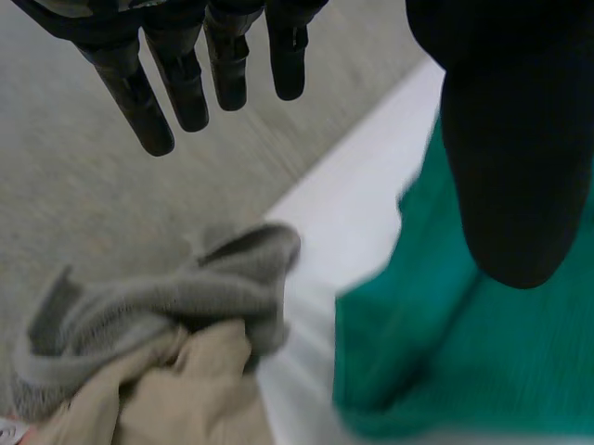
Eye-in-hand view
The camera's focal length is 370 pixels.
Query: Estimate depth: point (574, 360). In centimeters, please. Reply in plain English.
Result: In camera coordinates, point (574, 360) has a depth of 16.6 cm.
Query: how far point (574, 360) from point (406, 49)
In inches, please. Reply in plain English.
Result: The real-world distance between point (574, 360) and point (406, 49) is approximately 27.7 in.
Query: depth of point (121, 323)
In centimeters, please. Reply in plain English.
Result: Point (121, 323) lies at roughly 24.7 cm from the camera.
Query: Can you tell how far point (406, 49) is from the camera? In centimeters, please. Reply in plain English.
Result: In camera coordinates, point (406, 49) has a depth of 72.7 cm.
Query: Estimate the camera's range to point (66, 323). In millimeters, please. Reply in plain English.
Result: Along the camera's viewing axis, point (66, 323) is 262 mm out.
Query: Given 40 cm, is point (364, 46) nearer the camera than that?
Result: no
